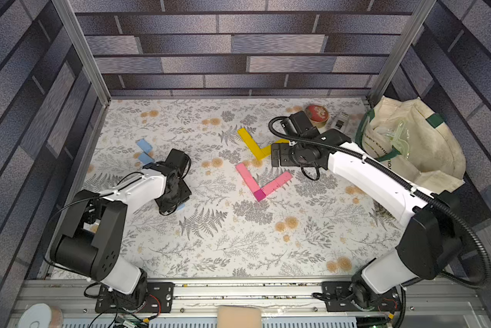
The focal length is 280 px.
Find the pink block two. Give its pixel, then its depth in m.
(271, 187), 0.961 m
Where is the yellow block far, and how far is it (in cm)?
(246, 136), 109.7 cm
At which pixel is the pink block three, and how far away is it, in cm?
(251, 181), 97.1 cm
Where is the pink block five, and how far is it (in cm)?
(244, 172), 100.4 cm
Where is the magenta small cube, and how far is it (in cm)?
(259, 194), 94.2 cm
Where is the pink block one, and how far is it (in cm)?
(282, 179), 98.0 cm
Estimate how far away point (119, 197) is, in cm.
50.6
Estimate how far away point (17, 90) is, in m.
0.743
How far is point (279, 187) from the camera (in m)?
0.960
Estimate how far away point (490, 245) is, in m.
0.718
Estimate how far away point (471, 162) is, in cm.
77.1
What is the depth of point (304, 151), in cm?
62.5
